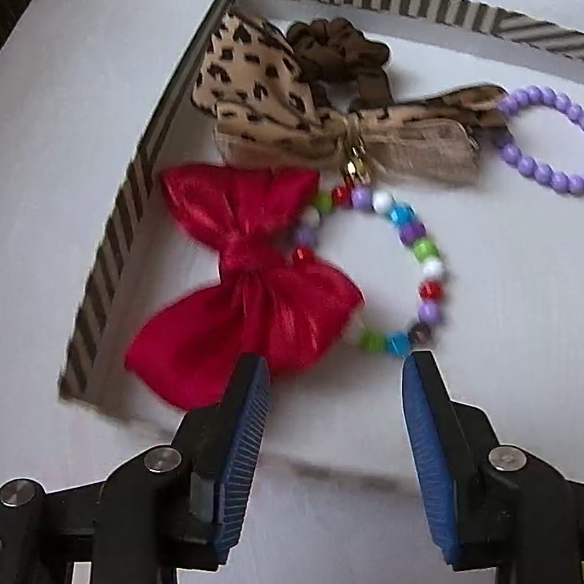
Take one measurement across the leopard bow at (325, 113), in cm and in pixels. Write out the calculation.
True size ≈ 12.6 cm
Opposite edges: (197, 77), (477, 157)
Size in pixels = √((477 − 197)² + (157 − 77)²) = 291 px
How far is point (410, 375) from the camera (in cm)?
11.2
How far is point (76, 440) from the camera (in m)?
0.164
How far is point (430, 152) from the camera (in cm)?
21.0
